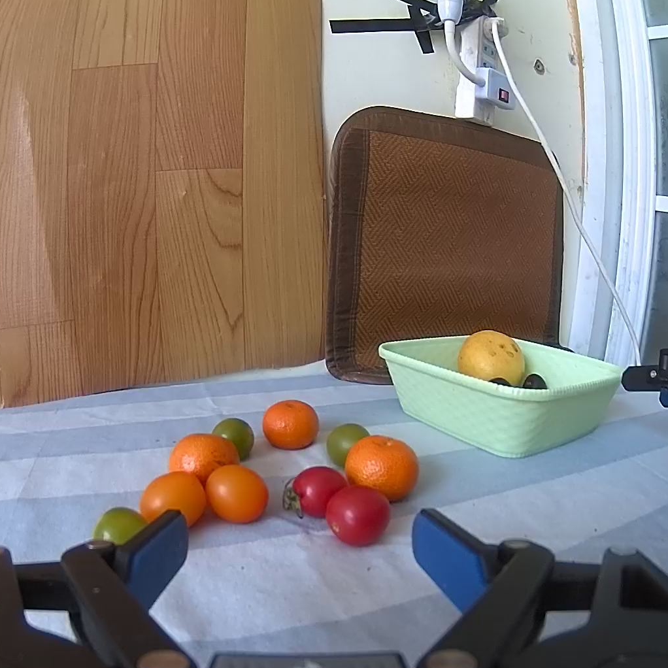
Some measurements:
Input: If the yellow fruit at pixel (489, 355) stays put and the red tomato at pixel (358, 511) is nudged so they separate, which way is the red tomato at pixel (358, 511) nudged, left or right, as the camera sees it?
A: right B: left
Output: B: left
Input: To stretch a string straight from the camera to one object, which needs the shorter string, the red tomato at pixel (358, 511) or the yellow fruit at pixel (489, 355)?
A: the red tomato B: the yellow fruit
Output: A: the red tomato
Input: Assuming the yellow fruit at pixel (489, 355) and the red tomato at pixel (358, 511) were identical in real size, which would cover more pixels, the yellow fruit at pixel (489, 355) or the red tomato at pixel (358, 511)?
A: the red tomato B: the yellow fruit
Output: A: the red tomato
